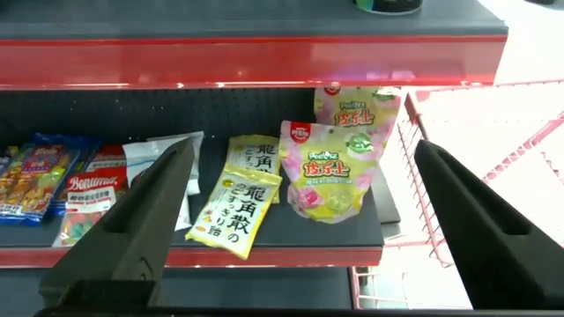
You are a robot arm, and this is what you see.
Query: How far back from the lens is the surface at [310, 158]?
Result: 51.0 centimeters
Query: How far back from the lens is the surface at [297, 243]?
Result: 56.6 centimeters
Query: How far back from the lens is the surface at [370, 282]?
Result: 94.5 centimeters
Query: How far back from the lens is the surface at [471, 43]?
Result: 23.5 centimeters
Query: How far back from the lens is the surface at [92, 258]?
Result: 7.0 centimeters
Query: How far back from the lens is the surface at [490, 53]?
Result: 24.0 centimeters
